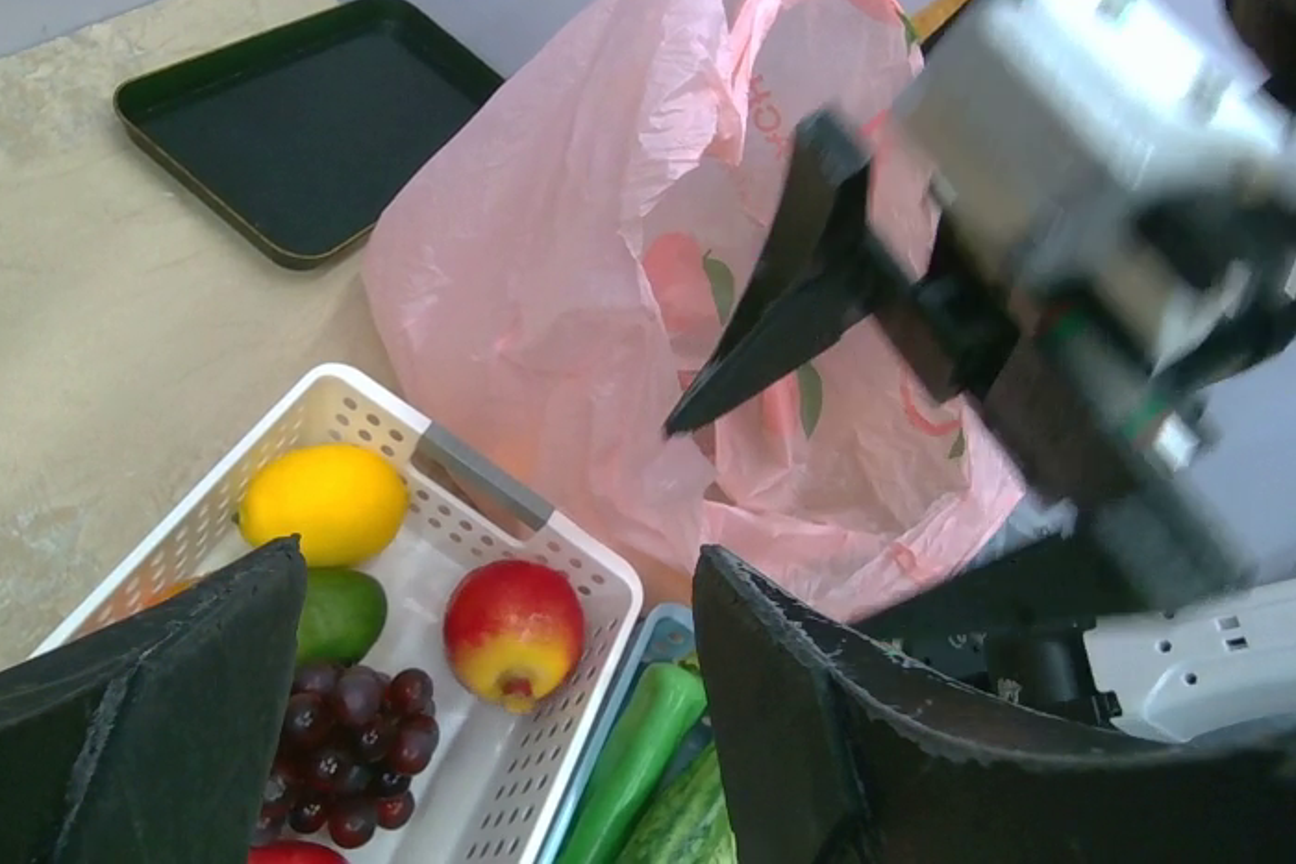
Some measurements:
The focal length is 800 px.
**Question:** To reach the yellow fruit located at (324, 494) from the image centre, should the gripper move towards or away from the image's right edge?
**Answer:** away from

**Question:** Which side edge of the image, left or right, would the black tray located at (291, 123) reach first if pushed sideways along the shortest route out?
**Answer:** left

